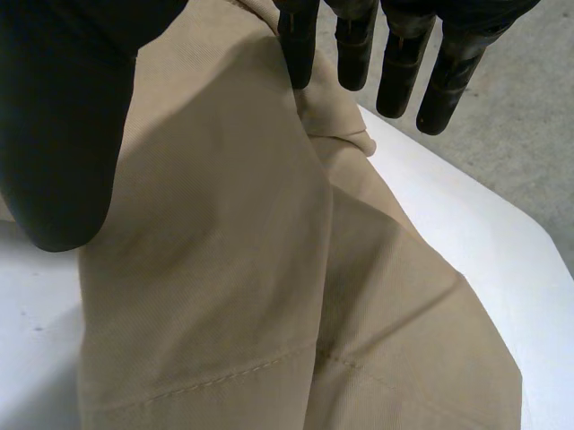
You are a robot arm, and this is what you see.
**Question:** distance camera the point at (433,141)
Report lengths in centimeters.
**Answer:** 60.8 cm

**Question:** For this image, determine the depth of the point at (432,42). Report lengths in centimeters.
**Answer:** 55.0 cm

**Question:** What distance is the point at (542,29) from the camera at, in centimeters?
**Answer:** 49.4 cm

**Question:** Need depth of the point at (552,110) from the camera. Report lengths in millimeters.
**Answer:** 524 mm

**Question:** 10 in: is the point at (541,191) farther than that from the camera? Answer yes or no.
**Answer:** Yes

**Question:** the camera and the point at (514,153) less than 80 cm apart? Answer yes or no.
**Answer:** Yes

